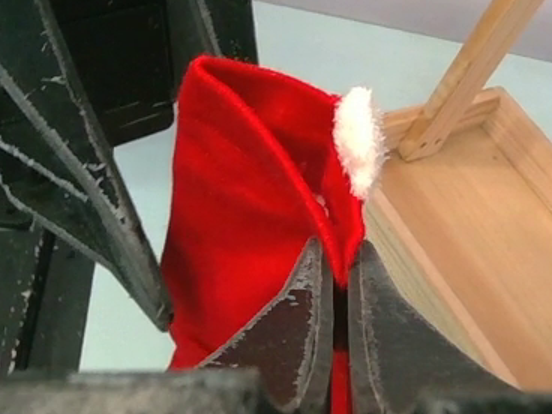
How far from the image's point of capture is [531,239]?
2.010ft

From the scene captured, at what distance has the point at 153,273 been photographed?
169mm

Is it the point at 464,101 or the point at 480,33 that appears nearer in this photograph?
the point at 480,33

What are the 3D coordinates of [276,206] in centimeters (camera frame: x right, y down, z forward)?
(0.1, 0.0, 15.1)

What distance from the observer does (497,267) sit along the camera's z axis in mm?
582

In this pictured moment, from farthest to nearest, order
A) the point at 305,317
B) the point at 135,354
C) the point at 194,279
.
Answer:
1. the point at 135,354
2. the point at 194,279
3. the point at 305,317

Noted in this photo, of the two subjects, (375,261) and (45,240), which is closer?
(375,261)

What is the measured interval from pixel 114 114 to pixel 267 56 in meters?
0.48

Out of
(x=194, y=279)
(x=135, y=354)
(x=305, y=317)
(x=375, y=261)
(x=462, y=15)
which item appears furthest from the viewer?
(x=462, y=15)

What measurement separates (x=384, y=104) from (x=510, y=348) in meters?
0.29

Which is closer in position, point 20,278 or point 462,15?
point 20,278

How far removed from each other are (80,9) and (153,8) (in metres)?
0.02

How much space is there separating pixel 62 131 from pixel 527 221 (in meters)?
0.55

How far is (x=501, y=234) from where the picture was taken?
607 millimetres

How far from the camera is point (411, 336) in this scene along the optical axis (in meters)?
0.09

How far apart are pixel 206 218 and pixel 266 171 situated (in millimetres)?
35

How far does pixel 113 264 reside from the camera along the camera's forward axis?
0.18 m

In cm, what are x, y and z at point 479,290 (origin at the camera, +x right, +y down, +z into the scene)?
(18.1, 7.4, 56.2)

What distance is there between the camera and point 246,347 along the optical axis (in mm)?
88

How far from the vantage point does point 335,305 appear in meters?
0.11

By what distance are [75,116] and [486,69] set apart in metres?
0.47

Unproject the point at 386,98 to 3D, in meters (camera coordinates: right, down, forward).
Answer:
(0.120, -0.118, 0.690)

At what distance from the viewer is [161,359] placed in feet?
1.55
